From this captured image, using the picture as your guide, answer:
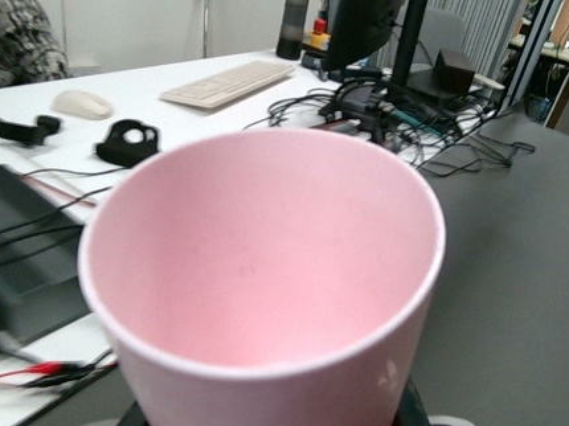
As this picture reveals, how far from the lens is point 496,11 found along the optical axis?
2262 millimetres

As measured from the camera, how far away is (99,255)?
0.330ft

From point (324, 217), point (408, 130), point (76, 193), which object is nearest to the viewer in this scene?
point (324, 217)

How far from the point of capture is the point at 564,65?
2.540m

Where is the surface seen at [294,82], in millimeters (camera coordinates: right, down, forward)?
(28, -345, 1361)

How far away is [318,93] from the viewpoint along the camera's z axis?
1276 mm

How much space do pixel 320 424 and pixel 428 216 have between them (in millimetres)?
45

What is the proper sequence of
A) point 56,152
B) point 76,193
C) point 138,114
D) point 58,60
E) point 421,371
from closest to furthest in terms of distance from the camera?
point 421,371, point 76,193, point 56,152, point 138,114, point 58,60

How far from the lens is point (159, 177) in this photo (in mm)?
117

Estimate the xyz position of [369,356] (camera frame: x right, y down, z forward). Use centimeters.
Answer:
(1.4, 2.3, 8.2)

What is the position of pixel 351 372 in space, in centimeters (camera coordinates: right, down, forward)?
(1.1, 2.5, 8.1)

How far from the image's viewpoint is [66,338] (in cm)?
50.6

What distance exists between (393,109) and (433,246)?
1067 mm

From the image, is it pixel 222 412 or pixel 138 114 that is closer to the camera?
pixel 222 412

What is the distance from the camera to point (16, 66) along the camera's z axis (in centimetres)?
135.7

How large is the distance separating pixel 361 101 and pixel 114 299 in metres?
1.080

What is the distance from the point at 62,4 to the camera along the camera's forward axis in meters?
2.071

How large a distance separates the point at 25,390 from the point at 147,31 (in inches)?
88.58

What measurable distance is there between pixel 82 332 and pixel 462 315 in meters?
0.435

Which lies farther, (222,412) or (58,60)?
(58,60)

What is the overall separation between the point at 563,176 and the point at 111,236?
1.181m

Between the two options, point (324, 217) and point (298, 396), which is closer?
point (298, 396)

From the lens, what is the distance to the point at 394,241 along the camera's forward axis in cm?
11.9
